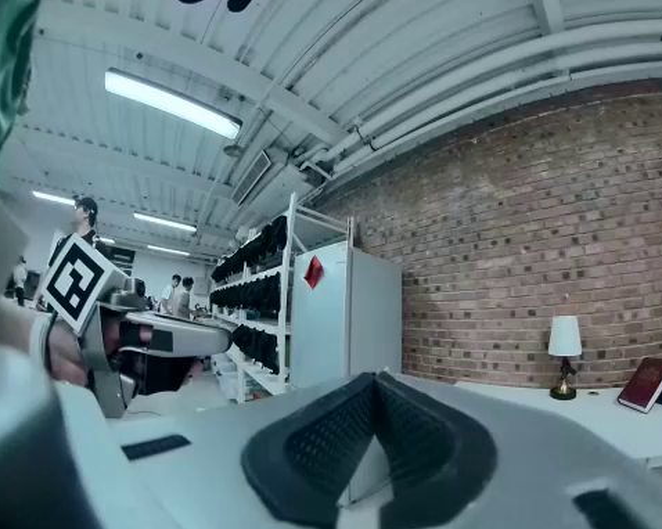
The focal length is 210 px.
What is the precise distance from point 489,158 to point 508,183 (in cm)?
23.6

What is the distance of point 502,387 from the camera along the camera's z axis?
0.758 metres

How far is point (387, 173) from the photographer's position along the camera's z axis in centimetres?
173.5

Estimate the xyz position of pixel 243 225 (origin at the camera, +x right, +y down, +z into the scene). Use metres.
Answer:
(-1.903, -0.844, 4.474)

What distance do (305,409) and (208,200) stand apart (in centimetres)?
379.9

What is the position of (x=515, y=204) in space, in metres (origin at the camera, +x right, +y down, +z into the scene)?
(1.019, -0.360, 0.875)

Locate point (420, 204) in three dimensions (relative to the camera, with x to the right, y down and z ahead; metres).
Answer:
(0.641, -0.452, 1.411)

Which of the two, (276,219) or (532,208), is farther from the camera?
(276,219)

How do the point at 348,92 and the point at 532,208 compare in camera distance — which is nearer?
the point at 532,208

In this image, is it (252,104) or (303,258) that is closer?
(303,258)

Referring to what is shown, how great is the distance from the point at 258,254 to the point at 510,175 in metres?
1.954

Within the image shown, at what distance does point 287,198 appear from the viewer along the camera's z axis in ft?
8.973

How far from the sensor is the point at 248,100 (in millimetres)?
1613

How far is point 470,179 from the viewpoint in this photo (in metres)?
1.121

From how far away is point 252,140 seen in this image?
7.093 ft

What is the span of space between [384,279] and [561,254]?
3.263ft

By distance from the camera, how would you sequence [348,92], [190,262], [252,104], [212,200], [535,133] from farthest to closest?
[190,262], [212,200], [252,104], [348,92], [535,133]

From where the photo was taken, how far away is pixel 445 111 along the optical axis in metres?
1.095

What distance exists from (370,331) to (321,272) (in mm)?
417

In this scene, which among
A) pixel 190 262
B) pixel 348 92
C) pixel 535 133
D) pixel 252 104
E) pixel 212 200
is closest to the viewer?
pixel 535 133

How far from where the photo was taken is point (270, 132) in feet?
6.668

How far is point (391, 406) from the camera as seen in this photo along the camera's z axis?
0.084 meters

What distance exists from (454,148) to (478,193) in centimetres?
43.5
